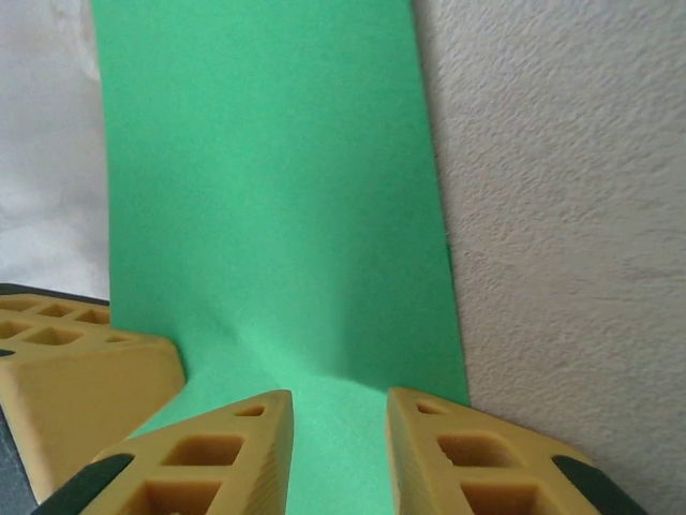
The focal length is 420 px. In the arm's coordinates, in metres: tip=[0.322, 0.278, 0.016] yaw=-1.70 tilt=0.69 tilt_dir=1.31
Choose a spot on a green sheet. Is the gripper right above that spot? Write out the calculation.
Green sheet: pixel (277, 233)
Where the gripper would land: (360, 393)
Offset right in the image: about -0.025 m
Offset up in the image: about 0.035 m
Image right, in the arm's axes = (cos(yaw), sin(yaw)) = (cos(-1.70), sin(-1.70)) = (-0.129, -0.992)
Image up, in the arm's axes = (-sin(yaw), cos(yaw)) = (0.992, -0.129)
Move = offset right * image right + offset up * image up = -0.025 * (-0.129, -0.992) + 0.035 * (0.992, -0.129) = (0.038, 0.020) m
Target = tip + move = (0.322, 0.278) + (0.038, 0.020) = (0.360, 0.298) m
Distance to move = sqrt(0.038^2 + 0.020^2) = 0.043 m
Lined up (within 0.02 m)? 0.043 >= 0.02, so no
